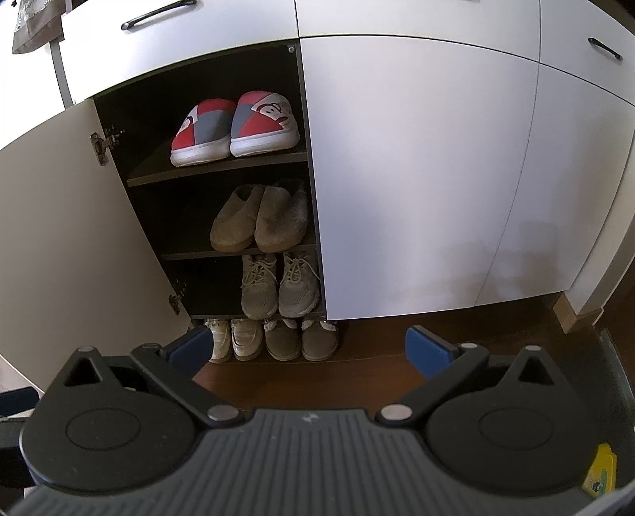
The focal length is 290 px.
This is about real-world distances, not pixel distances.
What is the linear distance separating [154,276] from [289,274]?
1.091 ft

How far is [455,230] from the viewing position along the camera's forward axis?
0.544 metres

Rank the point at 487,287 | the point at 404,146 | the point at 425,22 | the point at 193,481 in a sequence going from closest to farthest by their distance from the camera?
the point at 193,481
the point at 425,22
the point at 404,146
the point at 487,287

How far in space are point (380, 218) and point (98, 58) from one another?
58.8 centimetres

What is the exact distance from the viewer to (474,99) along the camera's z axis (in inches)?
14.39

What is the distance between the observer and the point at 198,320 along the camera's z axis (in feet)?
2.718

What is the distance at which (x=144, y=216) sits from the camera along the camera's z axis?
57.8 centimetres

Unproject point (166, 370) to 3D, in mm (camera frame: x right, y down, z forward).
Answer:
(-40, 32, 73)

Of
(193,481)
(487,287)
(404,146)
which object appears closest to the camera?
(193,481)

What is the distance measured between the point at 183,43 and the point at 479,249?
2.237ft

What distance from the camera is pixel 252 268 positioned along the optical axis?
30.12 inches

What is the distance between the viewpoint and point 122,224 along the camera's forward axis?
0.498 meters

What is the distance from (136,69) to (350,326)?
813mm

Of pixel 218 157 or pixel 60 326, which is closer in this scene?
pixel 60 326

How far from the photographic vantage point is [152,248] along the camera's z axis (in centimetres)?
60.9

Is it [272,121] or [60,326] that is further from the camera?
[272,121]

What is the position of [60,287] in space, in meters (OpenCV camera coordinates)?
(-0.375, 0.046, 0.330)

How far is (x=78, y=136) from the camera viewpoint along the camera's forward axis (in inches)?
13.87

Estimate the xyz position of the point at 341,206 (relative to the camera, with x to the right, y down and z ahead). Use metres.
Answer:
(0.060, -0.091, 0.519)

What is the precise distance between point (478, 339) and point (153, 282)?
89.1cm

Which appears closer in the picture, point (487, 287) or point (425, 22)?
point (425, 22)

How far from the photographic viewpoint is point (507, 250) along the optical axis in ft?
1.884

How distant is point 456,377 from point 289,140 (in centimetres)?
46.5
